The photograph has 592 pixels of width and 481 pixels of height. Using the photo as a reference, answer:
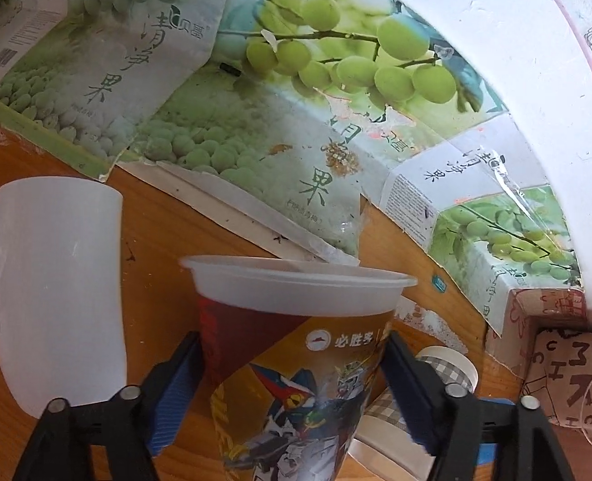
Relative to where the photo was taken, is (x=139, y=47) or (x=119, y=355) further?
(x=139, y=47)

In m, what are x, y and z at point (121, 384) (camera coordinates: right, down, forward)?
(-0.071, 0.057, 0.086)

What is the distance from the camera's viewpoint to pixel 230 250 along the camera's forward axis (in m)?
0.15

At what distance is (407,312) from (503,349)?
18.5cm

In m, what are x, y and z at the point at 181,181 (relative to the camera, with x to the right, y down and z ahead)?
(-0.061, -0.032, 0.139)

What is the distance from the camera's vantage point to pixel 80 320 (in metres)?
0.07

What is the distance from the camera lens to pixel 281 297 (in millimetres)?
70

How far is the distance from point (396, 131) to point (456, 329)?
173mm

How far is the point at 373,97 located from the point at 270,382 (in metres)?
0.16

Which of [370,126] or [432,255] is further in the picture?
[432,255]

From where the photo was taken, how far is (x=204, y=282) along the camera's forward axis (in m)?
0.08

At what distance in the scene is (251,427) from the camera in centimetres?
7.6

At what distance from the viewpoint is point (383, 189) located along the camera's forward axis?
0.632 feet

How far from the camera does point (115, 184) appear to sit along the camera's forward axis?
4.93 inches

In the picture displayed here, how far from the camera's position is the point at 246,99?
162 millimetres

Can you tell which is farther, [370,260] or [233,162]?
[370,260]

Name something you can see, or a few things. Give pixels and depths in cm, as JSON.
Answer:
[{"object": "printed plastic cup", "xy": [290, 394], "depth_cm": 7.3}, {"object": "white plastic cup", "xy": [58, 285], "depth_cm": 6.8}]

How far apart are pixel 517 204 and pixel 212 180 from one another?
20.5 centimetres
